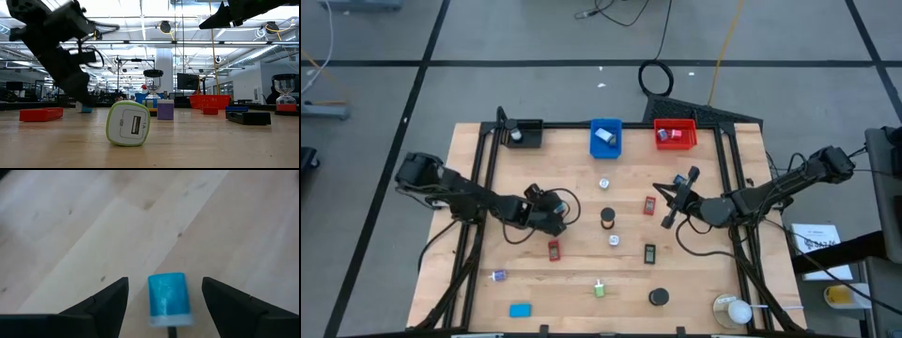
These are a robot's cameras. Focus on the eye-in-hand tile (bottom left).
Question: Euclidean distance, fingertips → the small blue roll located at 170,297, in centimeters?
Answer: 1.3cm.

